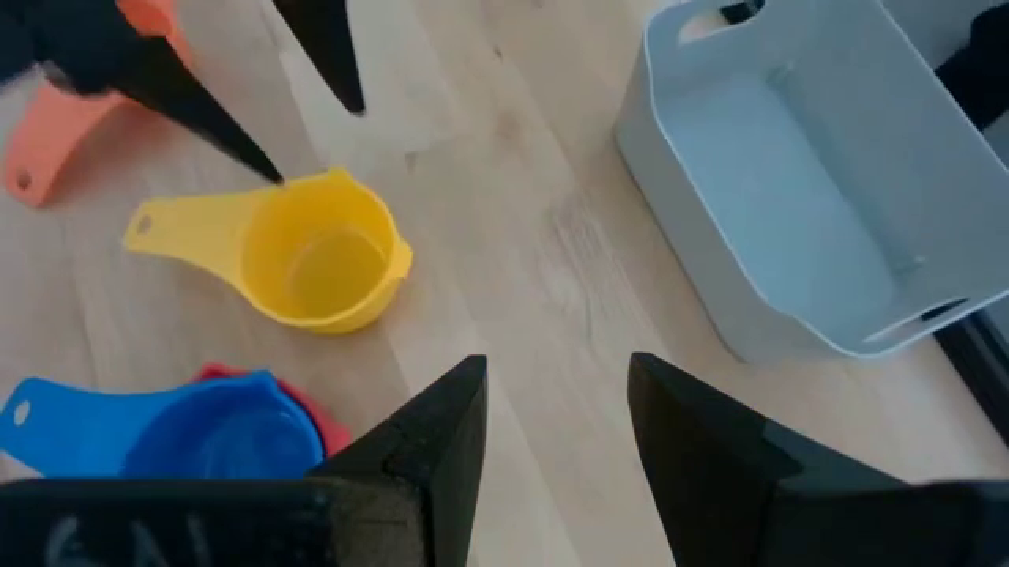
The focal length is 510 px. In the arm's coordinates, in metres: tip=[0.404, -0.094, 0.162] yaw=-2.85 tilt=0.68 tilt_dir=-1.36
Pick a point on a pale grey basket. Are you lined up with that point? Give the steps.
Pale grey basket: at (789, 189)
Spot straight below the gripper: (507, 426)
Offset right in the picture ≈ 0.180 m
Offset up in the picture ≈ 0.147 m
Picture right, in the arm's axes = (cos(yaw), sin(yaw)) = (cos(-2.85), sin(-2.85)) = (-0.958, -0.287)
Picture up, in the arm's axes = (-sin(yaw), cos(yaw)) = (0.287, -0.958)
Move = offset right · picture right + offset up · picture up = 0.180 · (-0.958, -0.287) + 0.147 · (0.287, -0.958) = (-0.130, -0.192) m
Goal = tip + move = (0.404, -0.094) + (-0.130, -0.192) = (0.274, -0.286) m
Length of the move = √((-0.130)² + (-0.192)²) = 0.232 m
Lined up (within 0.02 m)? 0.232 ≥ 0.02, so no
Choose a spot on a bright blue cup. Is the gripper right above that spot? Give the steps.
Bright blue cup: at (189, 433)
Spot straight below the gripper: (507, 426)
Offset right in the picture ≈ -0.142 m
Offset up in the picture ≈ -0.008 m
Picture right, in the arm's axes = (cos(yaw), sin(yaw)) = (cos(-2.85), sin(-2.85)) = (-0.958, -0.287)
Picture up, in the arm's axes = (-sin(yaw), cos(yaw)) = (0.287, -0.958)
Move = offset right · picture right + offset up · picture up = -0.142 · (-0.958, -0.287) + (-0.008) · (0.287, -0.958) = (0.134, 0.048) m
Goal = tip + move = (0.404, -0.094) + (0.134, 0.048) = (0.538, -0.046) m
Length of the move = √(0.134² + 0.048²) = 0.142 m
Lined up (within 0.02 m)? 0.142 ≥ 0.02, so no
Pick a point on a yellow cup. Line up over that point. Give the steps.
Yellow cup: at (316, 252)
Spot straight below the gripper: (507, 426)
Offset right in the picture ≈ -0.107 m
Offset up in the picture ≈ 0.091 m
Picture right, in the arm's axes = (cos(yaw), sin(yaw)) = (cos(-2.85), sin(-2.85)) = (-0.958, -0.287)
Picture up, in the arm's axes = (-sin(yaw), cos(yaw)) = (0.287, -0.958)
Move = offset right · picture right + offset up · picture up = -0.107 · (-0.958, -0.287) + 0.091 · (0.287, -0.958) = (0.129, -0.056) m
Goal = tip + move = (0.404, -0.094) + (0.129, -0.056) = (0.533, -0.150) m
Length of the move = √(0.129² + (-0.056)²) = 0.141 m
Lined up already (within 0.02 m)? 0.141 ≥ 0.02, so no
